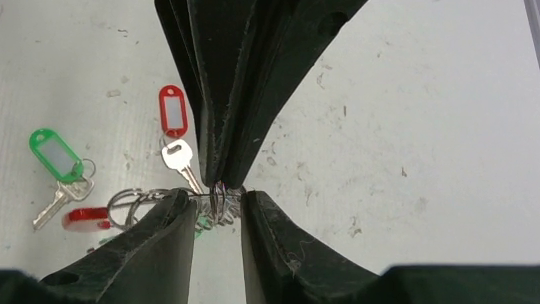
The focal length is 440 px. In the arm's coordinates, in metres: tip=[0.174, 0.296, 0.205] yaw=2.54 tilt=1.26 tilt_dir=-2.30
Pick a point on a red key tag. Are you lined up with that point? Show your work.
Red key tag: at (173, 105)
Spot straight below the gripper: (118, 261)
Error right in the picture: about 0.036 m
Error up in the picture: about 0.134 m
Picture right, in the arm's axes = (cos(yaw), sin(yaw)) = (cos(2.54), sin(2.54)) = (-0.824, 0.566)
Picture up, in the arm's axes = (-sin(yaw), cos(yaw)) = (-0.566, -0.824)
Move = error right * picture right + error up * picture up = 0.036 * (-0.824, 0.566) + 0.134 * (-0.566, -0.824) = (-0.106, -0.090) m
Target = tip + move = (0.174, 0.296) + (-0.106, -0.090) = (0.068, 0.206) m
Distance to move = sqrt((-0.106)^2 + (-0.090)^2) = 0.139 m
Lined up (within 0.02 m)? 0.139 >= 0.02, so no
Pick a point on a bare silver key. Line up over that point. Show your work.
Bare silver key: at (73, 192)
Spot straight below the gripper: (118, 261)
Error right in the picture: about -0.038 m
Error up in the picture: about 0.049 m
Picture right, in the arm's axes = (cos(yaw), sin(yaw)) = (cos(2.54), sin(2.54)) = (-0.824, 0.566)
Picture up, in the arm's axes = (-sin(yaw), cos(yaw)) = (-0.566, -0.824)
Move = error right * picture right + error up * picture up = -0.038 * (-0.824, 0.566) + 0.049 * (-0.566, -0.824) = (0.004, -0.062) m
Target = tip + move = (0.174, 0.296) + (0.004, -0.062) = (0.178, 0.234) m
Distance to move = sqrt(0.004^2 + (-0.062)^2) = 0.062 m
Lined up already (within 0.02 m)? 0.062 >= 0.02, so no
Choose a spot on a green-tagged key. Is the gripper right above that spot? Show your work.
Green-tagged key: at (58, 158)
Spot straight below the gripper: (118, 261)
Error right in the picture: about -0.052 m
Error up in the picture: about 0.074 m
Picture right, in the arm's axes = (cos(yaw), sin(yaw)) = (cos(2.54), sin(2.54)) = (-0.824, 0.566)
Picture up, in the arm's axes = (-sin(yaw), cos(yaw)) = (-0.566, -0.824)
Move = error right * picture right + error up * picture up = -0.052 * (-0.824, 0.566) + 0.074 * (-0.566, -0.824) = (0.001, -0.090) m
Target = tip + move = (0.174, 0.296) + (0.001, -0.090) = (0.175, 0.206) m
Distance to move = sqrt(0.001^2 + (-0.090)^2) = 0.090 m
Lined up (within 0.02 m)? 0.090 >= 0.02, so no
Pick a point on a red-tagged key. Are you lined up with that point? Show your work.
Red-tagged key: at (85, 220)
Spot straight below the gripper: (118, 261)
Error right in the picture: about -0.027 m
Error up in the picture: about 0.029 m
Picture right, in the arm's axes = (cos(yaw), sin(yaw)) = (cos(2.54), sin(2.54)) = (-0.824, 0.566)
Picture up, in the arm's axes = (-sin(yaw), cos(yaw)) = (-0.566, -0.824)
Move = error right * picture right + error up * picture up = -0.027 * (-0.824, 0.566) + 0.029 * (-0.566, -0.824) = (0.006, -0.039) m
Target = tip + move = (0.174, 0.296) + (0.006, -0.039) = (0.180, 0.257) m
Distance to move = sqrt(0.006^2 + (-0.039)^2) = 0.039 m
Lined up (within 0.02 m)? 0.039 >= 0.02, so no
